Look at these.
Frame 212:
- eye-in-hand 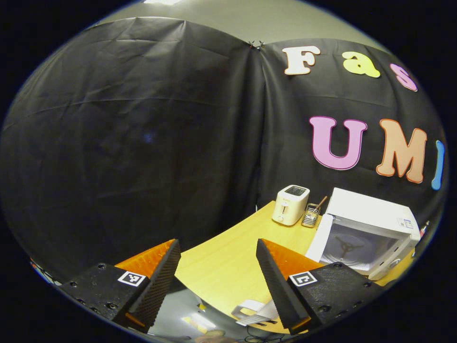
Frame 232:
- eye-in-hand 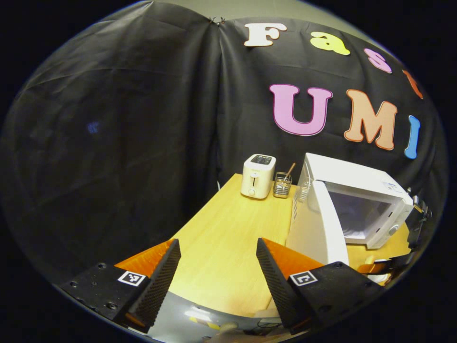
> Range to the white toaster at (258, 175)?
The camera is 0.596 m from the white toaster at (258, 175).
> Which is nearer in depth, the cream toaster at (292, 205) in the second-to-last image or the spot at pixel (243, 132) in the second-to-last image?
Looks like the cream toaster at (292, 205) in the second-to-last image.
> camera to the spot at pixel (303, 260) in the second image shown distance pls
The camera is 0.088 m from the spot at pixel (303, 260) in the second image shown.
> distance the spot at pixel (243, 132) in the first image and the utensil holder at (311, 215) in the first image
Around 0.610 m.
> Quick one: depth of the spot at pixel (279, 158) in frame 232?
It's roughly 0.788 m from the lens.
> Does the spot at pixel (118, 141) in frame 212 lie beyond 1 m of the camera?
no
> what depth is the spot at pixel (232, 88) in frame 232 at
About 0.737 m.
